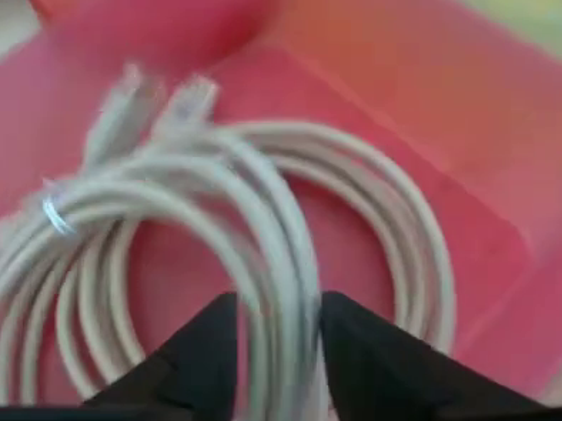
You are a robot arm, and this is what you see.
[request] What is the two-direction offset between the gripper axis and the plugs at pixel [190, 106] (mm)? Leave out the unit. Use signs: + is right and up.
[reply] -33, 39
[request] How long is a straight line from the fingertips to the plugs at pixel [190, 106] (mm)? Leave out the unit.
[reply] 131
